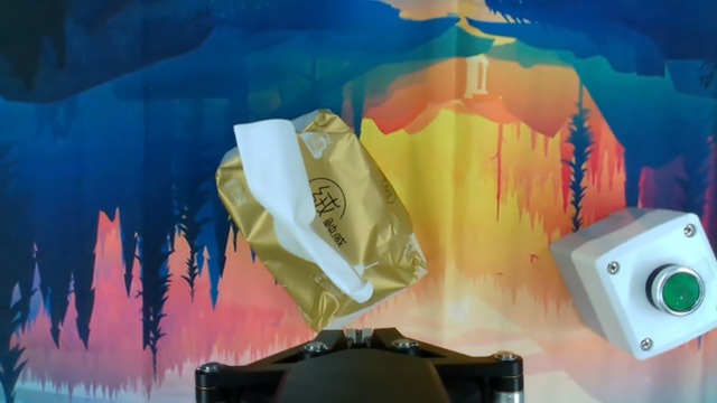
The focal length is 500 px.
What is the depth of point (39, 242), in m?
0.363
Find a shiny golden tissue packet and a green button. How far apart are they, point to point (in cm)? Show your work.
Shiny golden tissue packet: pixel (319, 213), depth ≈ 30.9 cm
Green button: pixel (682, 292), depth ≈ 29.4 cm
Gap in the image plane ≈ 21.7 cm
Depth gap = 30.9 − 29.4 = 1.5 cm
Distance = √(gap in the image plane² + depth gap²) = √(21.7² + 1.5²) = 21.8 cm
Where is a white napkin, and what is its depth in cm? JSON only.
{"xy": [280, 178], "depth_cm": 28.0}
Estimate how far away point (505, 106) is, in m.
0.367
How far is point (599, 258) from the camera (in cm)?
30.4
